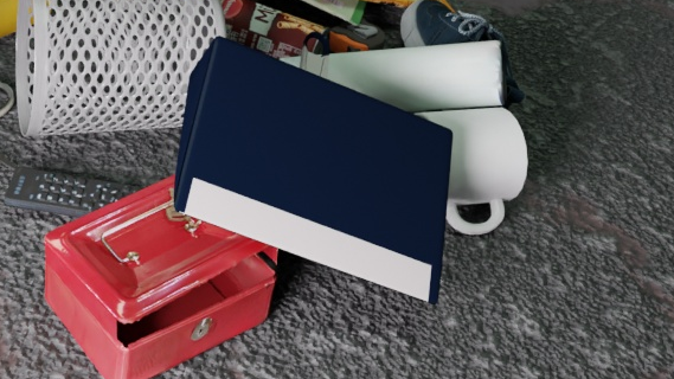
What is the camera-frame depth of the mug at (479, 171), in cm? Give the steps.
Edges: (472, 108), (472, 235)
Physical span parallel to the image plane ≈ 12.3 cm
Apparent span = 235 - 108 = 127 px
Focal length ≈ 1090 px
Depth = focal length · physical span / apparent span = 1090 · 12.3 / 127 = 105.6 cm
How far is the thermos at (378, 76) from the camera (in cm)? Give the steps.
Edges: (280, 60), (499, 46)
Physical span parallel to the image plane ≈ 22.3 cm
Apparent span = √((499 - 280)² + (60 - 46)²) = 219 px
Depth = focal length · physical span / apparent span = 1090 · 22.3 / 219 = 111.0 cm
